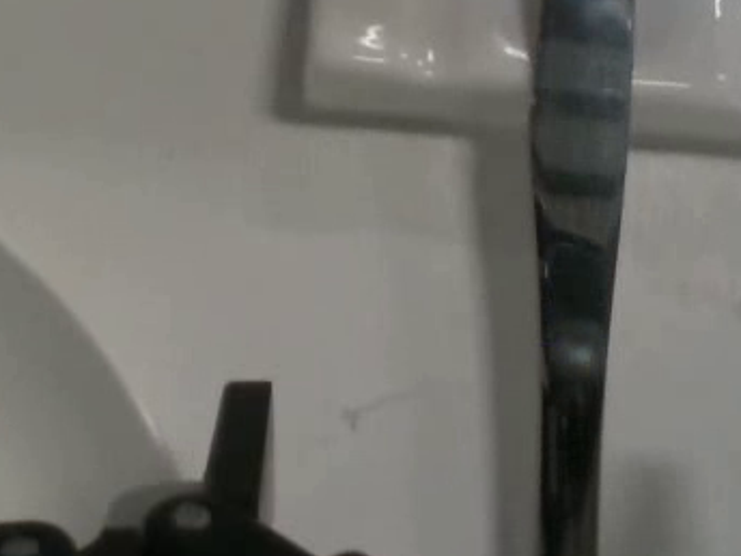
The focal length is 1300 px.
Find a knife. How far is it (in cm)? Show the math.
Position in the image: (578, 188)
Edges: (532, 172), (623, 175)
Apparent size = sqrt((623 - 532)**2 + (175 - 172)**2) = 91 px
Real size ~ 1.6 cm
Depth = focal length * real size / apparent size = 1300 * 1.6 / 91 = 22.9 cm
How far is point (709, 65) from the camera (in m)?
0.237
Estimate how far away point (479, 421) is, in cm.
23.8
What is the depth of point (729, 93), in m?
0.236
